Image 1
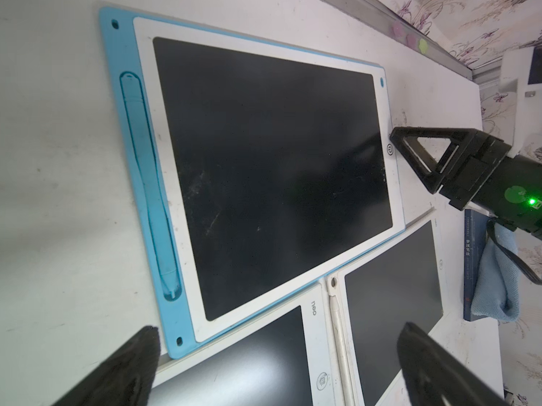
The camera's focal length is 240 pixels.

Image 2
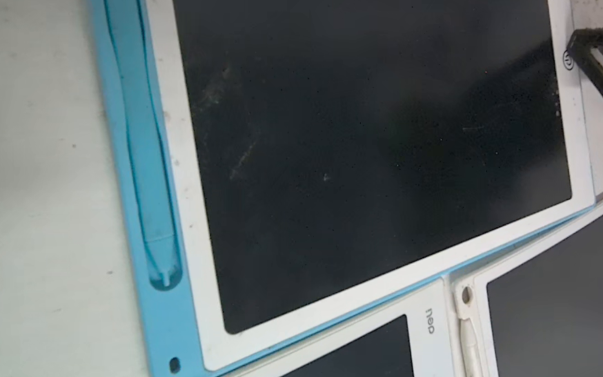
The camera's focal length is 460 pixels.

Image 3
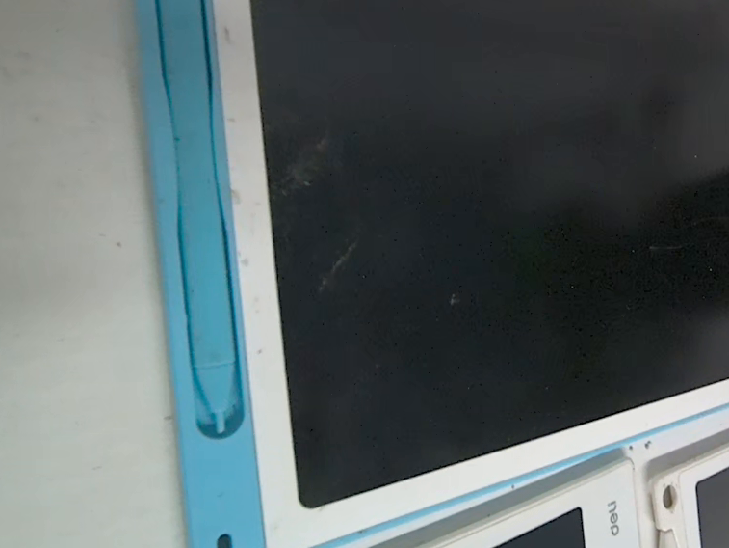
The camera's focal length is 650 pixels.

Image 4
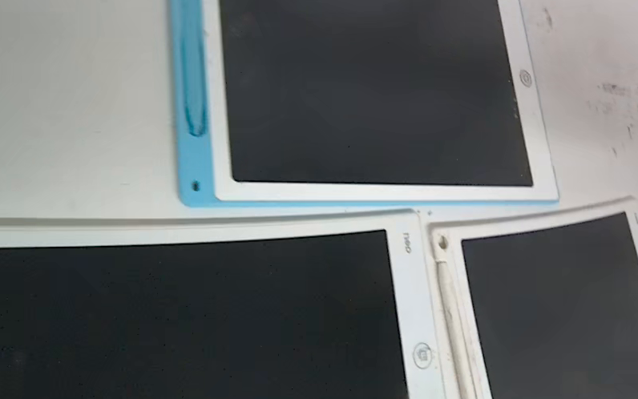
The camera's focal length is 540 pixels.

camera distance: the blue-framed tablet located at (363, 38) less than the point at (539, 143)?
Yep

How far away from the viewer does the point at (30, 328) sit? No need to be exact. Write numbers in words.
Twenty-three centimetres

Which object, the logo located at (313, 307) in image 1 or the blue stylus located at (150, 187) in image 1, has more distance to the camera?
The logo

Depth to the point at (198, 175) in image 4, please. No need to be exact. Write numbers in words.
Twenty-seven centimetres

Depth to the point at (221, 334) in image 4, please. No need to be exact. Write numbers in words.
Twenty-six centimetres

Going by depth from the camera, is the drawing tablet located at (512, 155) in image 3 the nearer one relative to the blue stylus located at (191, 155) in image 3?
Nope

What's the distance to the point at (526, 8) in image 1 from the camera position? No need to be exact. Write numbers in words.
Thirty-eight centimetres

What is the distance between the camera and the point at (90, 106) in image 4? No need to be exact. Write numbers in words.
Twenty-six centimetres

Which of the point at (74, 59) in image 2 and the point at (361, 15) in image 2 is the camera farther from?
The point at (361, 15) in image 2

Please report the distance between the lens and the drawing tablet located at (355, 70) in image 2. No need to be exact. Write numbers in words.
Twenty centimetres

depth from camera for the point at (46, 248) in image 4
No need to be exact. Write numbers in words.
Twenty-four centimetres

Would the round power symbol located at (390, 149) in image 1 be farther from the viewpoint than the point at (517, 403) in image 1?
Nope

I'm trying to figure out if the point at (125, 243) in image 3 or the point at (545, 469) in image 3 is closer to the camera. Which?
The point at (125, 243) in image 3

